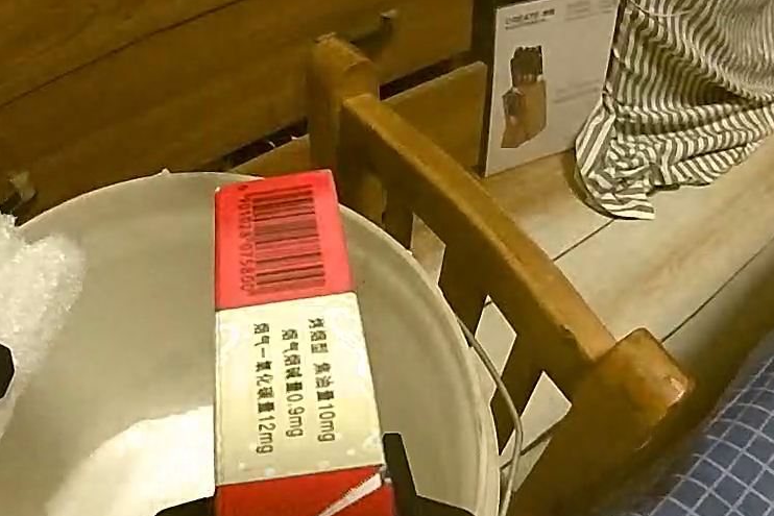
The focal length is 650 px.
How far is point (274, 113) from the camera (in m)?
0.684
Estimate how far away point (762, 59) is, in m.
0.900
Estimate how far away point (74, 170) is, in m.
0.598
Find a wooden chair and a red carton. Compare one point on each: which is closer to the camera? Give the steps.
Wooden chair: pixel (483, 227), depth ≈ 26.0 cm
Red carton: pixel (305, 445), depth ≈ 9.2 cm
Comparison: 9.2 < 26.0
Closer to the camera: red carton
